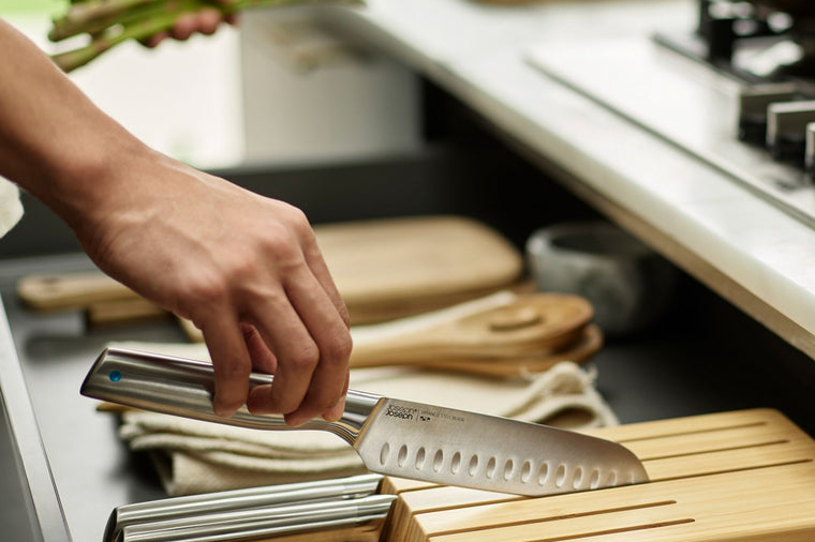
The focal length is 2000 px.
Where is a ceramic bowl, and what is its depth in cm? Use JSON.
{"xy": [603, 272], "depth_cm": 123.3}
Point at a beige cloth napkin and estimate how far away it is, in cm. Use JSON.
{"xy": [326, 451], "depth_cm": 104.3}
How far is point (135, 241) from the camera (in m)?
0.860
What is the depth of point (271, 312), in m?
0.862
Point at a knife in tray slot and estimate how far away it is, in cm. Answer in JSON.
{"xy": [389, 433], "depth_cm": 93.8}
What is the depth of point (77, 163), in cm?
86.5
